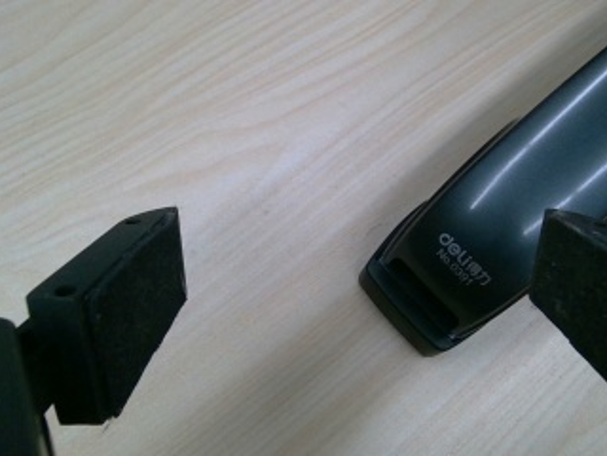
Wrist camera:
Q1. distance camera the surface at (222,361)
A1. It's about 163 mm away.

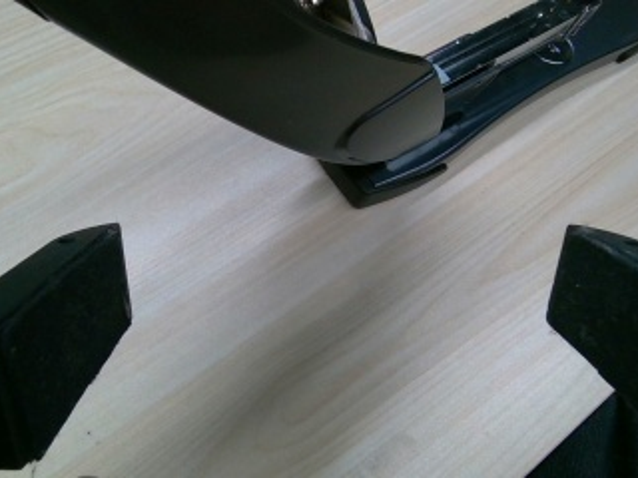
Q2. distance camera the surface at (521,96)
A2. It's about 219 mm away.

